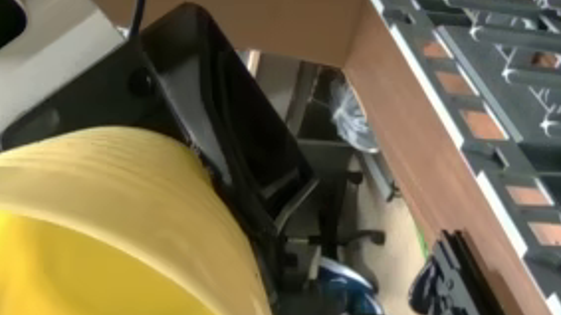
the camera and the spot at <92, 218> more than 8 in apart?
no
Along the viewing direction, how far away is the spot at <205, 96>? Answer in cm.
16 cm
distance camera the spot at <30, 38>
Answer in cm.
19 cm
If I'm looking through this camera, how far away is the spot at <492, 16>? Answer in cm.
51 cm
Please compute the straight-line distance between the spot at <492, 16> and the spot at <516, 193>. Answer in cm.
17 cm
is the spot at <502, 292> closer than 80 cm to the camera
yes
